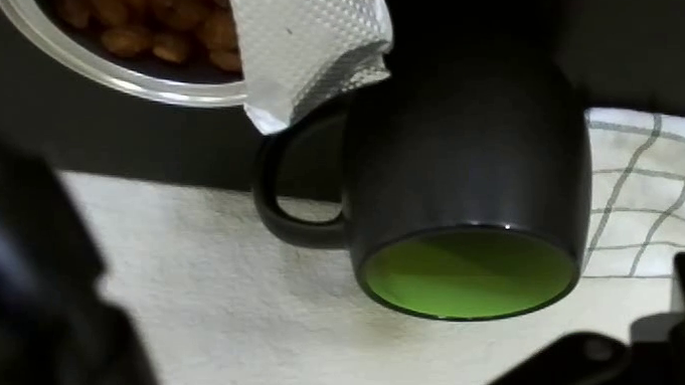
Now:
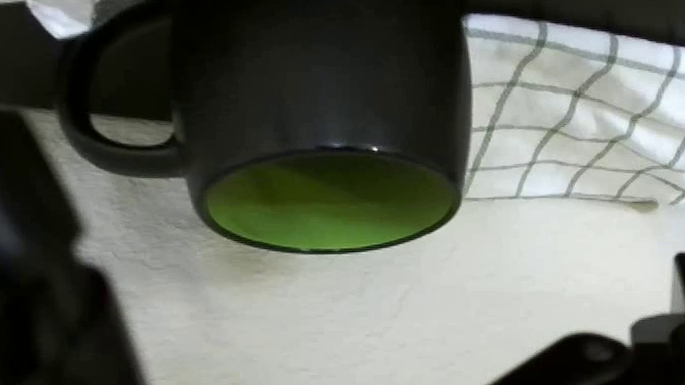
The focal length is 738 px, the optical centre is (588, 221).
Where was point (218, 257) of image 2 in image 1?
[364, 323]
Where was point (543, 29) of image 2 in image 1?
[658, 120]
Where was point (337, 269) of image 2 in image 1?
[464, 338]
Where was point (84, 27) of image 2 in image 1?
[285, 125]
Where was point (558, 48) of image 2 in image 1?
[672, 138]
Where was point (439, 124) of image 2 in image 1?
[562, 205]
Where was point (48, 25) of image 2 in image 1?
[258, 124]
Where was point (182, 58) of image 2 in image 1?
[353, 149]
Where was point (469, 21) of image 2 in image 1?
[591, 114]
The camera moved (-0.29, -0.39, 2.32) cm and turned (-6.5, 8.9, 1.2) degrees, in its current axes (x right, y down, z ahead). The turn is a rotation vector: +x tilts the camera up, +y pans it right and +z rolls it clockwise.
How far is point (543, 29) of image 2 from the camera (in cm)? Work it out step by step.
Same point in image 1: (658, 120)
Lens distortion: small
Corrected for the turn = (658, 120) rotated by (6.5, -8.9, -1.2) degrees = (540, 33)
Shift in y = 33 - 29 = 4 px, too small to triangulate
Estimated depth ≈ 35.1 cm
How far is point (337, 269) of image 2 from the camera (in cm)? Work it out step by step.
Same point in image 1: (464, 338)
Lens distortion: small
Corrected for the turn = (464, 338) rotated by (6.5, -8.9, -1.2) degrees = (346, 260)
Shift in x = 346 - 337 = 9 px, too small to triangulate
Estimated depth ≈ 40.4 cm
